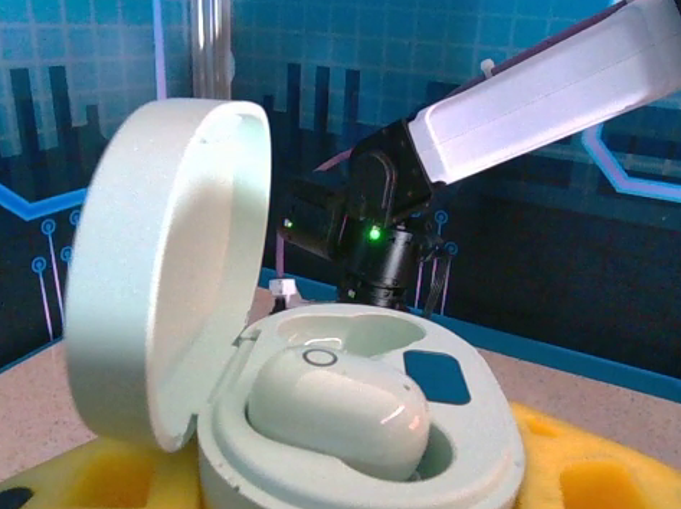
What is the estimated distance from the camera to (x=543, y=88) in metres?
0.342

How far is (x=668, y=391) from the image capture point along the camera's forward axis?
636mm

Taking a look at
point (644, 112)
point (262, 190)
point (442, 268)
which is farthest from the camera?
point (442, 268)

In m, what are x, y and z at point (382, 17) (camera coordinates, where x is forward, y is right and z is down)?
(0.658, 0.050, -0.284)

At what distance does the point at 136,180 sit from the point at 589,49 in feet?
1.070

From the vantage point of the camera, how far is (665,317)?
62.6 cm

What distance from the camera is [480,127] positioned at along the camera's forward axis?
373 millimetres

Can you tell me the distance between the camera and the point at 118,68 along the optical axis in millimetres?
656

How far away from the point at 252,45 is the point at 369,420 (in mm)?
755

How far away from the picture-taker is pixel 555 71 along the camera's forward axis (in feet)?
1.097

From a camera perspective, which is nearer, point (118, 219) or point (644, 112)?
point (118, 219)

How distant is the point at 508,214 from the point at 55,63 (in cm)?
53.3

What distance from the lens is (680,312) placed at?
618 millimetres

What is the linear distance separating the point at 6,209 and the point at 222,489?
0.611 m

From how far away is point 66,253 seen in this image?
2.150ft

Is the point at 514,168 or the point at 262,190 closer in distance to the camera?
the point at 262,190

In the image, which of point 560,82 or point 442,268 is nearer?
point 560,82

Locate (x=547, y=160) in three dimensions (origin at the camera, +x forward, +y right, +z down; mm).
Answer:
(627, 236, -107)

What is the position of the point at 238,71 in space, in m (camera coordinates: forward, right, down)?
(0.771, -0.142, -0.256)

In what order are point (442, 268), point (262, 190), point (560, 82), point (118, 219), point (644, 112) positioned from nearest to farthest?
point (118, 219) < point (262, 190) < point (560, 82) < point (644, 112) < point (442, 268)

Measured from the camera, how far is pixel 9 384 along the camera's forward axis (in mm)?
567
